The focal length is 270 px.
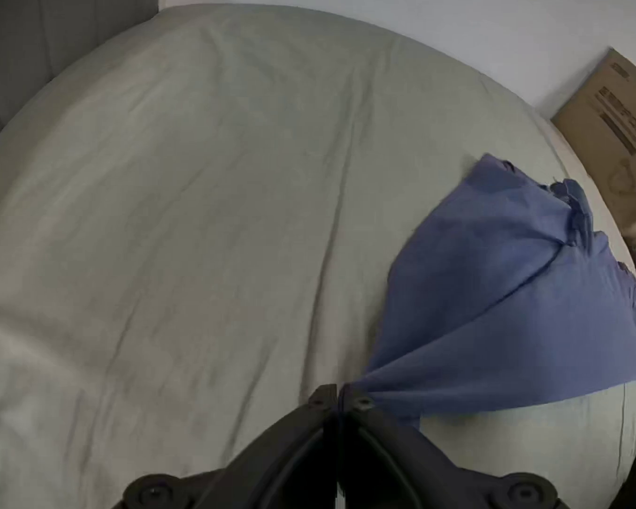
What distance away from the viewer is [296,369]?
139 mm

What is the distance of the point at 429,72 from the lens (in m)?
0.456

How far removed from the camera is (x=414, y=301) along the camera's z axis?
16.7 cm

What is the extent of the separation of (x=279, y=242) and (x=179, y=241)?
6.8cm

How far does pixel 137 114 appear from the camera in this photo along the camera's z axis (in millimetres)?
218

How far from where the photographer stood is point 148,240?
0.158 metres

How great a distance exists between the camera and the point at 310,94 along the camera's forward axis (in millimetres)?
279

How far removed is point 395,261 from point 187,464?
7.29 inches

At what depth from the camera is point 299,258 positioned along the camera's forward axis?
0.568 feet

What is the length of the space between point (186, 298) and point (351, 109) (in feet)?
0.855

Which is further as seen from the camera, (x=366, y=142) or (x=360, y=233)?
(x=366, y=142)

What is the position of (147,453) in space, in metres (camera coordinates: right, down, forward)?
(-0.096, 0.104, 0.098)

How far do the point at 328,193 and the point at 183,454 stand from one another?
20.0cm

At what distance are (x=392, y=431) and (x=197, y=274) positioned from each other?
13.7 centimetres

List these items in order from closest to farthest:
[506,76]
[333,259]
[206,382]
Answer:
[206,382] < [333,259] < [506,76]

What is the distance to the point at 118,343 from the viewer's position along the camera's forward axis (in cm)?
12.3

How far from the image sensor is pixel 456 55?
0.668 m

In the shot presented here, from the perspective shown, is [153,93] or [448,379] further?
[153,93]

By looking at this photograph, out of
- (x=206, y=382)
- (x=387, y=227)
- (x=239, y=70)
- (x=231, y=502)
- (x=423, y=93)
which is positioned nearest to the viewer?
(x=231, y=502)

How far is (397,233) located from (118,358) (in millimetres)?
209

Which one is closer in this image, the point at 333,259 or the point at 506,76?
the point at 333,259

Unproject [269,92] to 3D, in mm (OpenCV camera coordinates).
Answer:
(-57, -184, 267)

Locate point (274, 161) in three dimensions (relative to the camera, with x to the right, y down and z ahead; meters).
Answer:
(-0.036, -0.077, 0.211)
